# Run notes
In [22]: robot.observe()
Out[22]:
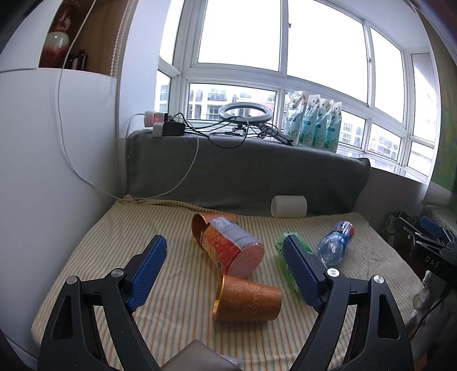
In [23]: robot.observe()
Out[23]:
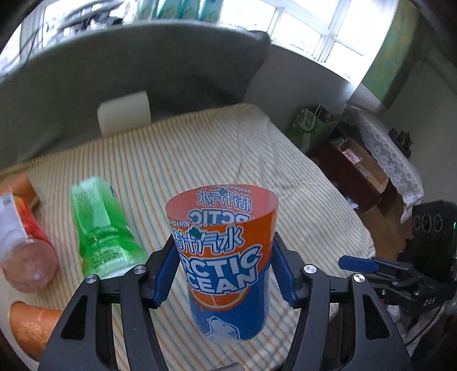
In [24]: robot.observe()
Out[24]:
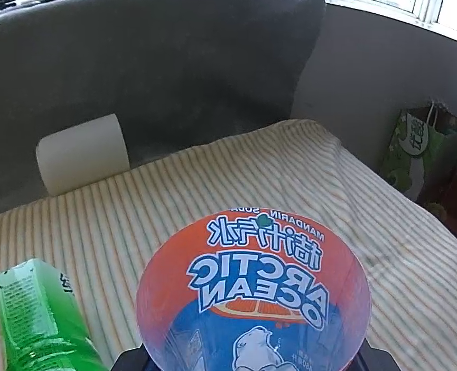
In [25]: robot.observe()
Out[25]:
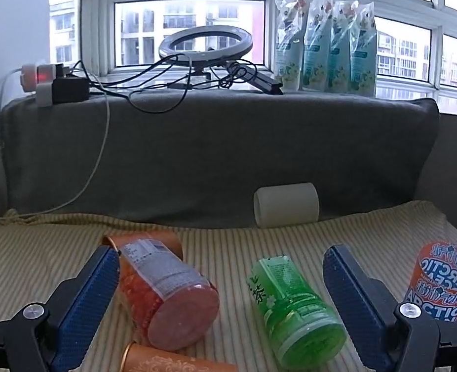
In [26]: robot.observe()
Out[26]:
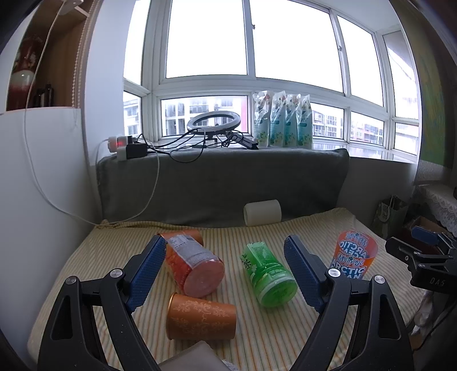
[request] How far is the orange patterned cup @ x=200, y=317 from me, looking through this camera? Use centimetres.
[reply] 17.1
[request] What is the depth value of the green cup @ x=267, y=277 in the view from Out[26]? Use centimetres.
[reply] 23.4
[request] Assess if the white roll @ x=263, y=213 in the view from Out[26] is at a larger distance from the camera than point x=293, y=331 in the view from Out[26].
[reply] Yes
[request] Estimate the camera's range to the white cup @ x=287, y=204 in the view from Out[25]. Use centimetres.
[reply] 48.1
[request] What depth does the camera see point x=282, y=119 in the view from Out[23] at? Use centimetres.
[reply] 61.0
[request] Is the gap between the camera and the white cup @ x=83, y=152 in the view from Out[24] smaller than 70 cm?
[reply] Yes
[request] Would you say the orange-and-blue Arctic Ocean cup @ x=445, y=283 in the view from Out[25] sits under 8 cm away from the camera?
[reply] No
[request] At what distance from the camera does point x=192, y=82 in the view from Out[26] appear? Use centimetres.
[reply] 104.5
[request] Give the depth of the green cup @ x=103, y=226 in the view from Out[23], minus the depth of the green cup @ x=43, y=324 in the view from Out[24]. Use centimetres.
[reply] -2.1
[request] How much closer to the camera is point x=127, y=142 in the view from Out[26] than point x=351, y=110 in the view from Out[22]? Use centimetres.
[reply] 60.8
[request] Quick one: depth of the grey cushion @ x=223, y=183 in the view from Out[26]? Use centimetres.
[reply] 49.5
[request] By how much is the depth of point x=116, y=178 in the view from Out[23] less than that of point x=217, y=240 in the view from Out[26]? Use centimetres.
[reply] 21.1
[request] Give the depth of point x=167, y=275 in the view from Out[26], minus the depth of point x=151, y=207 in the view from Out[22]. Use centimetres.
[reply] -16.6
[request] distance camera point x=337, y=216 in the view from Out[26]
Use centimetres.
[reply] 47.1
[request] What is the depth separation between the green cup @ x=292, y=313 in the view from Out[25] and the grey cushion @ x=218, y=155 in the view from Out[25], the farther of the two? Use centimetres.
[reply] 24.2
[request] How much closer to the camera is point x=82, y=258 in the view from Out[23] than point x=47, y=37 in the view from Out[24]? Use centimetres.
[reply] 17.9
